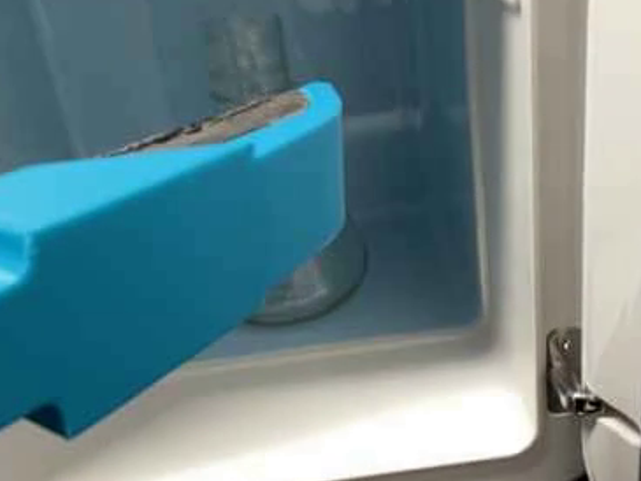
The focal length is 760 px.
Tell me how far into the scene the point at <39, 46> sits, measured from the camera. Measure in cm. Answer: Roughly 40.0 centimetres
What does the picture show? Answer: A blue gripper finger with a worn grey pad reaches in front of a clear glass vessel inside an open white-framed chamber.
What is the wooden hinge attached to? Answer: The hinge is metal, not wooden; it's on the frame by the door.
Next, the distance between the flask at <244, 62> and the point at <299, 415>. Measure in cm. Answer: Roughly 19.8 centimetres
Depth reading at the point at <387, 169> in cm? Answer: Roughly 44.3 centimetres
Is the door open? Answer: Yes, the door is open.
